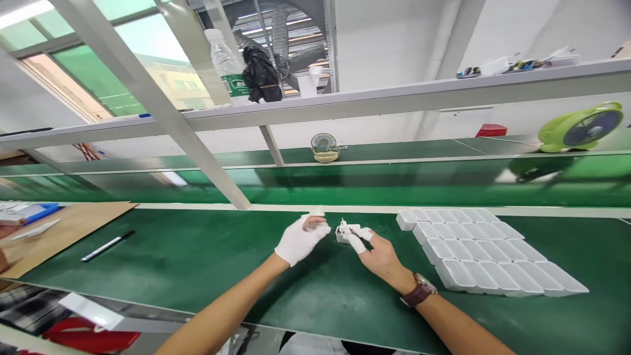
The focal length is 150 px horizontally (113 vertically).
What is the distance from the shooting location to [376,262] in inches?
11.54

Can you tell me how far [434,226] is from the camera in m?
0.409

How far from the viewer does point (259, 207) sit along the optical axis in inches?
24.09

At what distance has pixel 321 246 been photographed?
43.4cm

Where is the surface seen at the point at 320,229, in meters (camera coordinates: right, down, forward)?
(0.005, 0.138, 0.315)

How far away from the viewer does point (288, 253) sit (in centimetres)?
30.1

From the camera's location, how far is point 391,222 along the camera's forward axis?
0.498 m

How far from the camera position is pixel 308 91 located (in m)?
0.389

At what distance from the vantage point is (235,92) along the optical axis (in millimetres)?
386

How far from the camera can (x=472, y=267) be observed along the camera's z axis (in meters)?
0.311

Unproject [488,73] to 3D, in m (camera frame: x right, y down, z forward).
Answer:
(0.356, -0.291, 0.321)
